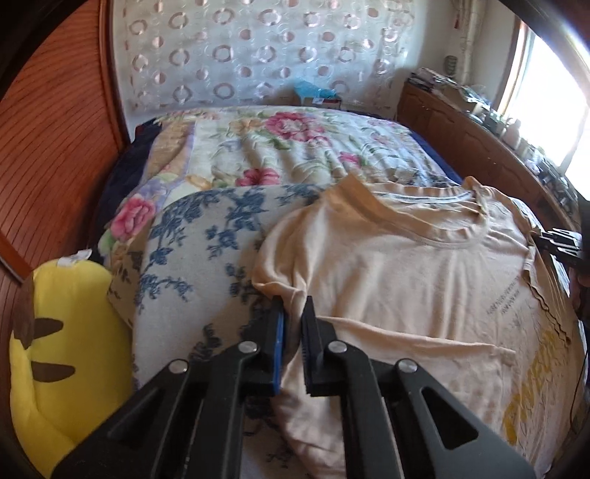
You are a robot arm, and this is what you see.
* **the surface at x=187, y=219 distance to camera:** 164 millimetres
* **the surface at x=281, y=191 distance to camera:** 191 millimetres
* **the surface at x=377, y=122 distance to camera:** 1108 millimetres
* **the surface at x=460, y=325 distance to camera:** 129 millimetres
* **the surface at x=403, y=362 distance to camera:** 65 millimetres
